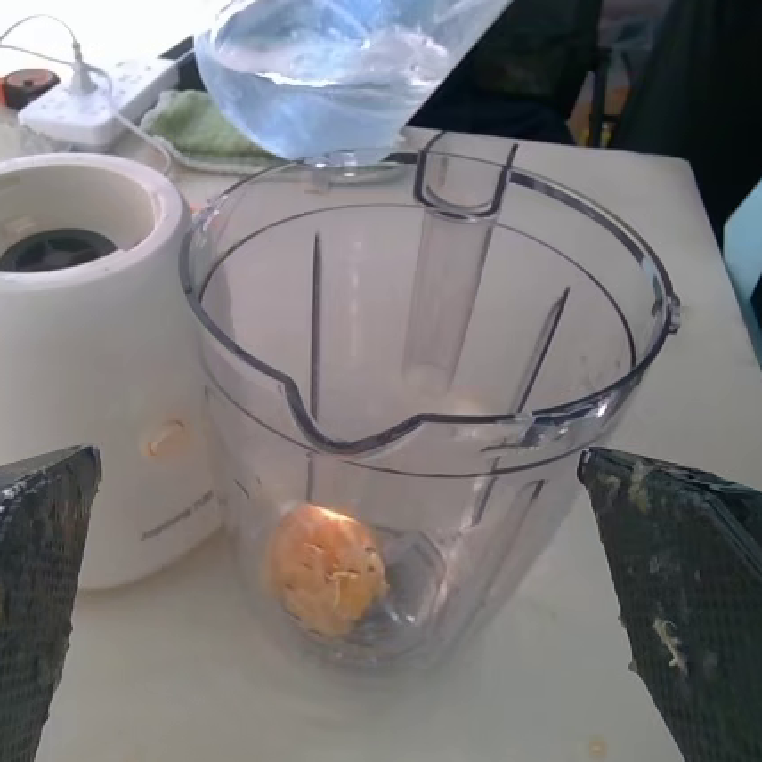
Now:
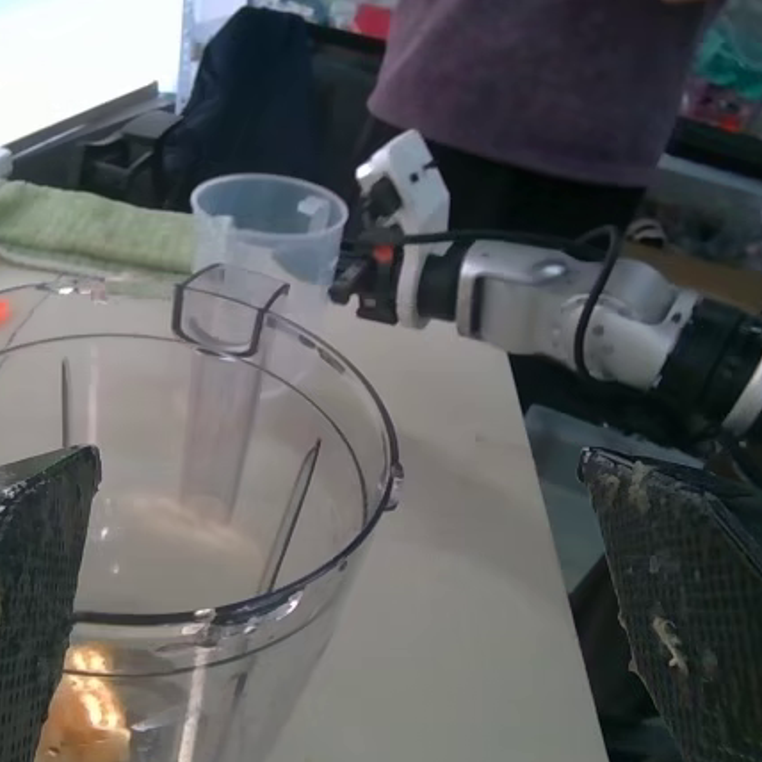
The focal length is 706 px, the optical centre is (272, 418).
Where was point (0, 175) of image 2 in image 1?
[171, 86]
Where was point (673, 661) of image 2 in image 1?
on the gripper
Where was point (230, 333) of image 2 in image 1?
[472, 194]
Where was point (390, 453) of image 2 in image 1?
[663, 284]
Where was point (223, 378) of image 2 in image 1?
[464, 239]
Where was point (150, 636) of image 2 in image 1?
[482, 432]
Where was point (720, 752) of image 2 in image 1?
on the gripper
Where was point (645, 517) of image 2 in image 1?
on the gripper
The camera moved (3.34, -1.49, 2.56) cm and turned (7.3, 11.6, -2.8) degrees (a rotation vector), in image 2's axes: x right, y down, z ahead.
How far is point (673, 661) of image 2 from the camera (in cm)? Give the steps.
Same point in image 1: it moves with the camera, so can't triangulate
Estimated depth ~ 7.8 cm
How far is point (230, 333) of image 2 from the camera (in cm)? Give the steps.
Same point in image 1: (472, 194)
Lens distortion: small
Without the rotation = (472, 194) rotated by (-7.3, -11.6, 2.8) degrees = (328, 302)
Parallax in x = 328 - 230 = 98 px
Pixels from centre = 328 - 272 = 56 px
Depth = (focal length * move right - pixels from centre * move ahead) / parallax = (706 * 3.34 - 56 * 2.56) / 98 = (2358.04 - 143.36) / 98 = 2214.68 / 98 = 22.6 cm
